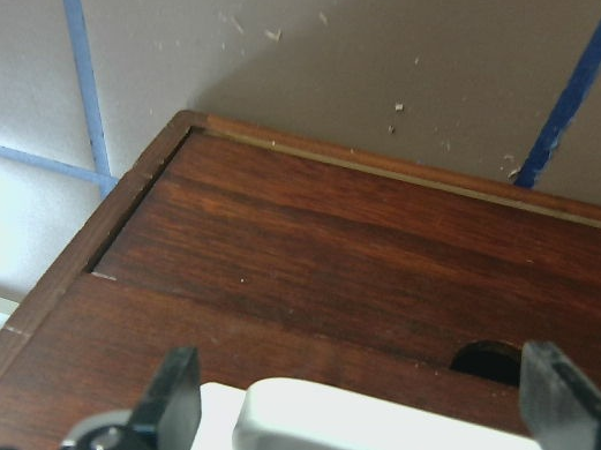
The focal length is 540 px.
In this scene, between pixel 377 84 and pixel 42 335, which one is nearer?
pixel 42 335

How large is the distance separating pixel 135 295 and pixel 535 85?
0.614 feet

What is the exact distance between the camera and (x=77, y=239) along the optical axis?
0.223 m

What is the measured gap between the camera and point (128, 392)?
0.178 m

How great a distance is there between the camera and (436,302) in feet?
0.701

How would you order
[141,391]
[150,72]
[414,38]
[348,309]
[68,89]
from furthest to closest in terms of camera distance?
[68,89] → [150,72] → [414,38] → [348,309] → [141,391]

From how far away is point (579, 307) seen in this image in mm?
217

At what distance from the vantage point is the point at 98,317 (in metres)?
0.198

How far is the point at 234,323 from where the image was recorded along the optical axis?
199 mm

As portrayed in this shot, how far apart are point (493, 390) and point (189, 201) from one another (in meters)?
0.147

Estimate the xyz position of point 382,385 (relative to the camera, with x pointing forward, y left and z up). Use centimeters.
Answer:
(18.4, -2.8, -5.5)

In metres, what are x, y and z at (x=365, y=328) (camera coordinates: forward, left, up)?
(0.204, -0.024, -0.039)

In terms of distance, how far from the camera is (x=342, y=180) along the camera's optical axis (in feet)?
0.853

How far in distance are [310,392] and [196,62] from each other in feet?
0.583

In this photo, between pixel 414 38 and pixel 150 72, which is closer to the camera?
pixel 414 38

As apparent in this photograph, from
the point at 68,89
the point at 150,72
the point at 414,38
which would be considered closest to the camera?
the point at 414,38

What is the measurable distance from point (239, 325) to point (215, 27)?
143mm

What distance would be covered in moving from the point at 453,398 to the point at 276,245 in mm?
93

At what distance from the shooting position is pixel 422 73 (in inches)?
9.45

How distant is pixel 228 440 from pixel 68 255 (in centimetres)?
9.9

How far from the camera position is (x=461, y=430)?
16.1 cm

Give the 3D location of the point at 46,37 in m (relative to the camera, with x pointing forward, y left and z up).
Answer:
(0.286, 0.133, 0.098)

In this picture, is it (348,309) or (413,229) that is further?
(413,229)
